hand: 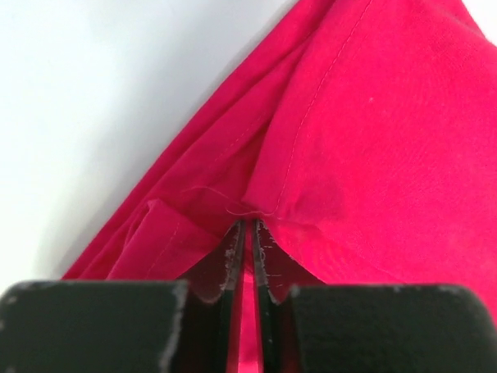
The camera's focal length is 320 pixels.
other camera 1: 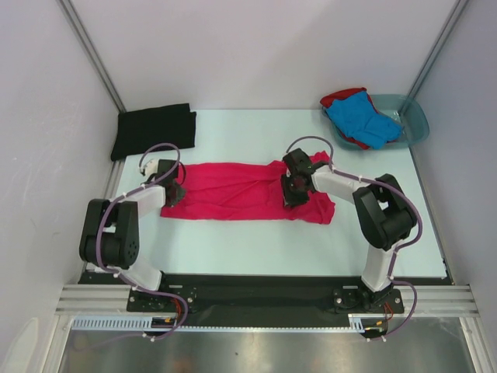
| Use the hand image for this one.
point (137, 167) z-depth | 14 centimeters |
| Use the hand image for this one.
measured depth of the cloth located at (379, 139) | 15 centimeters |
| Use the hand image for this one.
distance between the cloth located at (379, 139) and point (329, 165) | 3 centimeters |
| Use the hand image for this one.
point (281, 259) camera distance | 10 centimeters |
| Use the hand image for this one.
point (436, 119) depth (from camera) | 16 centimeters |
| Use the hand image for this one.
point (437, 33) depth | 14 centimeters |
